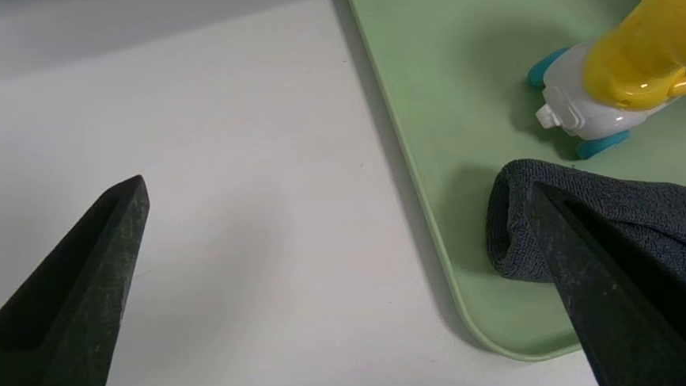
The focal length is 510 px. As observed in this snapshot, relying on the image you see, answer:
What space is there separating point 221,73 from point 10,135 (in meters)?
0.122

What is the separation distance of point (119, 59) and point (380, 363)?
0.720 ft

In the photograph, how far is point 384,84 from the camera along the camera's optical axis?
0.281 meters

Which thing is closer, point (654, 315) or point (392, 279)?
point (654, 315)

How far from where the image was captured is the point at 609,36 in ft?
0.815

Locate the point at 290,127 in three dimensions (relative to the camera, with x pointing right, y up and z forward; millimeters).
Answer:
(-29, 36, 280)

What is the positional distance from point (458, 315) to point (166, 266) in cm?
15.0

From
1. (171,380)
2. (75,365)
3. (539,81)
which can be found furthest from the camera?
(539,81)

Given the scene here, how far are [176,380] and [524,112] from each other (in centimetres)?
23.1

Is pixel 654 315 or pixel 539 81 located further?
pixel 539 81

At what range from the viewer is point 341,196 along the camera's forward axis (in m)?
0.272

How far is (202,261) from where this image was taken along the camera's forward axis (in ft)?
0.843

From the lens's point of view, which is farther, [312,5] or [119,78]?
[312,5]

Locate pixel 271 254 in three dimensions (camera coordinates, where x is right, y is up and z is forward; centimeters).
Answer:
(-3.7, -3.2, 26.1)

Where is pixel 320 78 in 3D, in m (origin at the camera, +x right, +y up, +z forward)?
(-0.013, 0.064, 0.290)

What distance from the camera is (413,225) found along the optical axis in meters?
0.271

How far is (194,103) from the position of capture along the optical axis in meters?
0.280

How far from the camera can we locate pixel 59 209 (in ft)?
0.847

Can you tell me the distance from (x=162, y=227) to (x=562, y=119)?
0.211 meters

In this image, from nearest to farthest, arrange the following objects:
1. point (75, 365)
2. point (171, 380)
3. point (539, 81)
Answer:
point (75, 365)
point (171, 380)
point (539, 81)

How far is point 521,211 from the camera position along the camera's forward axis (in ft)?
0.751

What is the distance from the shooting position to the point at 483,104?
0.951 feet

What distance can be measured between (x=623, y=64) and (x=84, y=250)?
240mm
